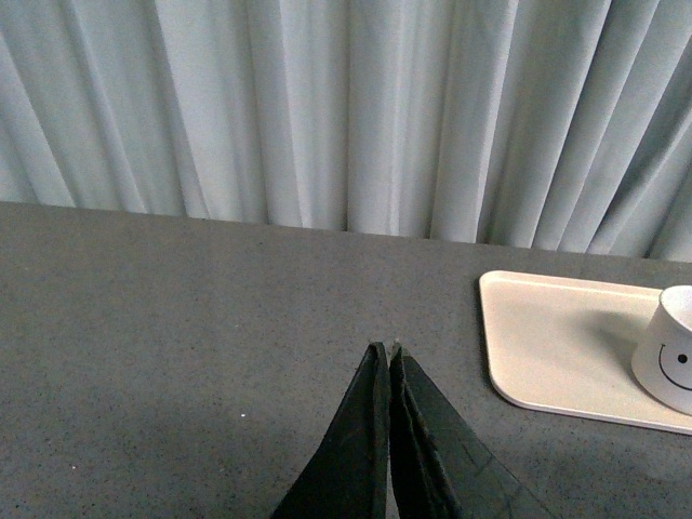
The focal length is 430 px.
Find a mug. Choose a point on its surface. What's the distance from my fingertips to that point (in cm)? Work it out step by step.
Where the fingertips would meet: pixel (383, 356), depth ≈ 10.2 cm
Mug: pixel (673, 351), depth ≈ 37.7 cm
Forward = object depth − fingertip depth = 37.7 − 10.2 = 27.5 cm
Right of the fingertips ≈ 28.0 cm
Down from the fingertips ≈ 5.5 cm
Total distance = √(forward² + right² + down²) = √(27.5² + 28.0² + 5.5²) = 39.6 cm
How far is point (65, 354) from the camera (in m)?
0.451
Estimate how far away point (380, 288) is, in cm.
57.1
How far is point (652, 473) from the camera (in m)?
0.341
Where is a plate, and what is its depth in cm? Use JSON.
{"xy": [550, 347], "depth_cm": 47.1}
